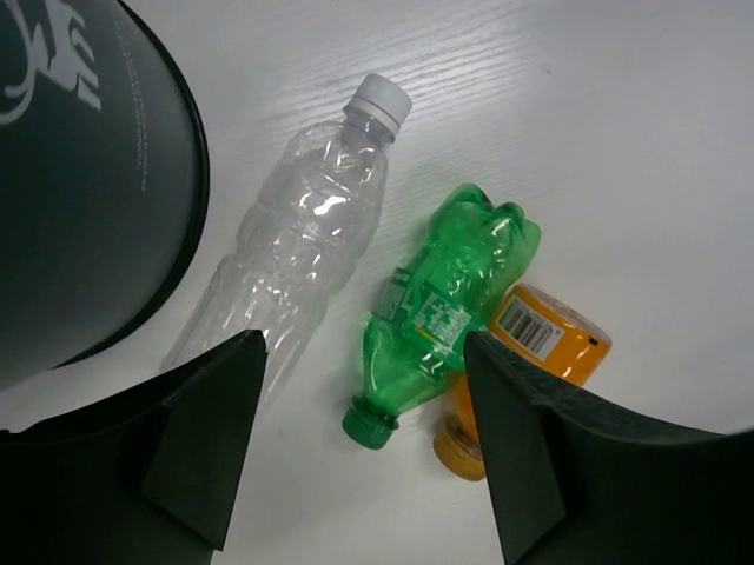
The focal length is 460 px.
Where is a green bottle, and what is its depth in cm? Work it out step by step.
Position in the image: (480, 246)
Endpoints: (353, 438), (502, 205)
Span in the image = √((502 − 353)² + (438 − 205)²) = 277 px
Real span ≈ 15.6 cm
Depth = focal length × real span ÷ span in the image = 460 × 15.6 ÷ 277 = 25.9 cm
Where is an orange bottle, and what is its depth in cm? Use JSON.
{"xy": [533, 323], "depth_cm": 24.4}
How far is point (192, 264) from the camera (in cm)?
27.3
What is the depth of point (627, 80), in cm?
30.2
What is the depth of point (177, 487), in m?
0.09
